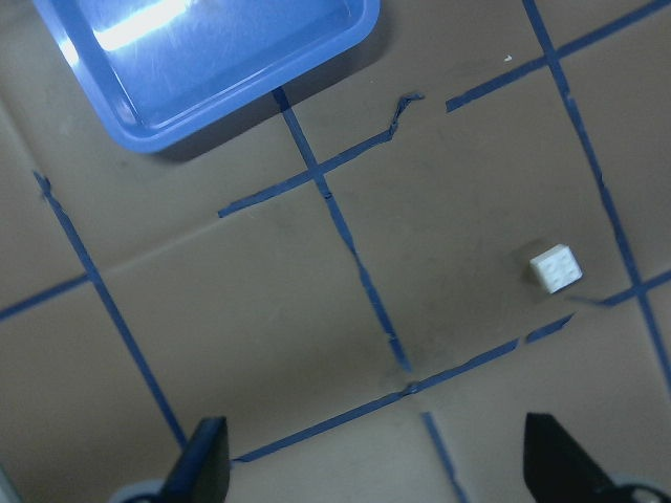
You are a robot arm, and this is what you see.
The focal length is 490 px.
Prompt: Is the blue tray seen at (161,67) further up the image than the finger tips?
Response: yes

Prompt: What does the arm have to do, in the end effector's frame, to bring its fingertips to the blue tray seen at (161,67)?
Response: left by 17.3 centimetres; up by 19.3 centimetres; forward by 30.8 centimetres

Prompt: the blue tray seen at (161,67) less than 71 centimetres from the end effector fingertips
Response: yes

